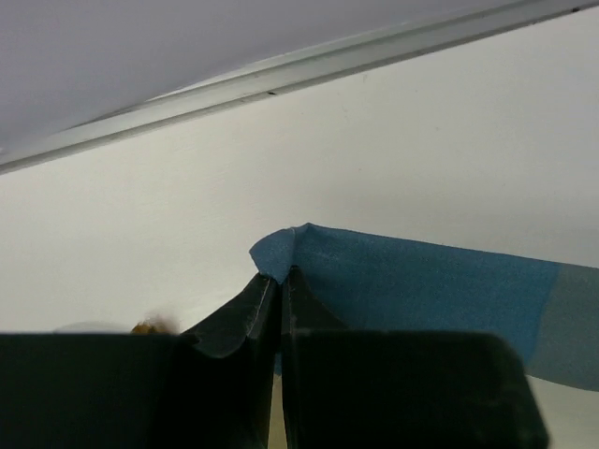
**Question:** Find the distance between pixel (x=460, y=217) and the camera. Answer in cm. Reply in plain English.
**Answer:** The range from the camera to pixel (x=460, y=217) is 37.2 cm.

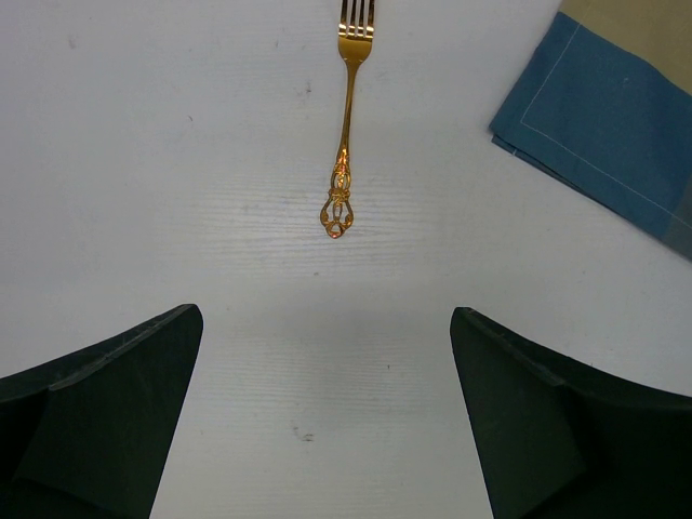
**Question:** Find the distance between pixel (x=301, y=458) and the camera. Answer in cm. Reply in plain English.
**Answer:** The range from the camera to pixel (x=301, y=458) is 33.3 cm.

